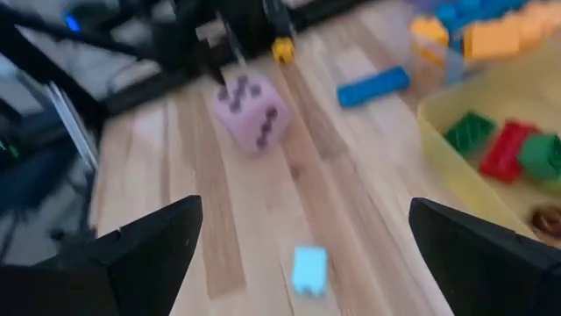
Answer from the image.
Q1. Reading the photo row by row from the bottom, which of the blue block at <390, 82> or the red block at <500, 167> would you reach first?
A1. the red block

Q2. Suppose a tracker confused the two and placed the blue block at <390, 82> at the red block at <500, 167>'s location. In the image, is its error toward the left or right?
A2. right

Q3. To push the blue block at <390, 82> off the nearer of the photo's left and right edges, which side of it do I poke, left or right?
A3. left

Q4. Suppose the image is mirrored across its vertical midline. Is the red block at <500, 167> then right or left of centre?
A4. left

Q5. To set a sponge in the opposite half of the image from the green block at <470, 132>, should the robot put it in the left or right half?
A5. left

